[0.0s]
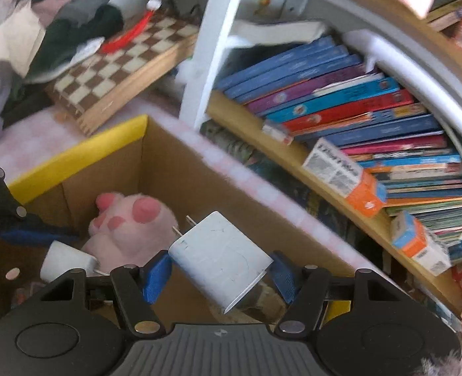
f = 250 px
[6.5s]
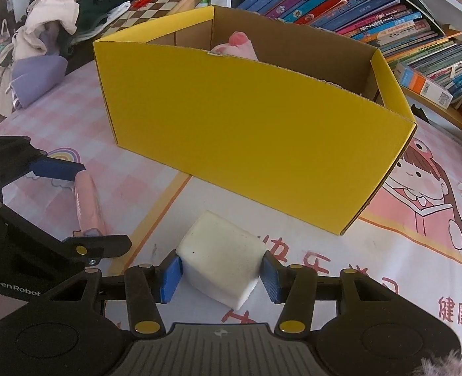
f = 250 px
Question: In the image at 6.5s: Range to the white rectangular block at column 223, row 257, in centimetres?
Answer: 13.1 centimeters

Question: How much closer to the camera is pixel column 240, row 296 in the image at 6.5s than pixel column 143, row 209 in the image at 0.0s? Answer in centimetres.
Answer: 6.1 centimeters

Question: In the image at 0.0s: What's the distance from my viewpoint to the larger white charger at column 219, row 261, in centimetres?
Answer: 13.1 centimeters

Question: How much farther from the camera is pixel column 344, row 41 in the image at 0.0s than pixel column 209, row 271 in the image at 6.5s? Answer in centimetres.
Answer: 18.7 centimeters

